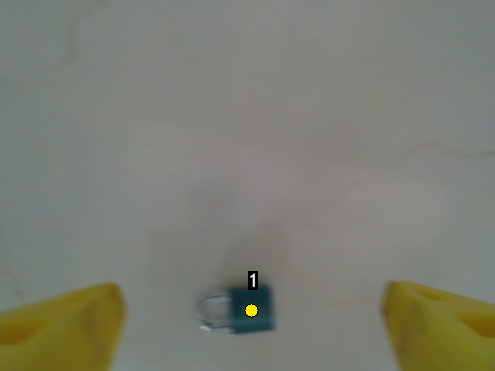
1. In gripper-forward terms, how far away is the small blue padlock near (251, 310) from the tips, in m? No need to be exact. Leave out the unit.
0.05
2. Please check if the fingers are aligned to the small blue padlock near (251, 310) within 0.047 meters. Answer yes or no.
no
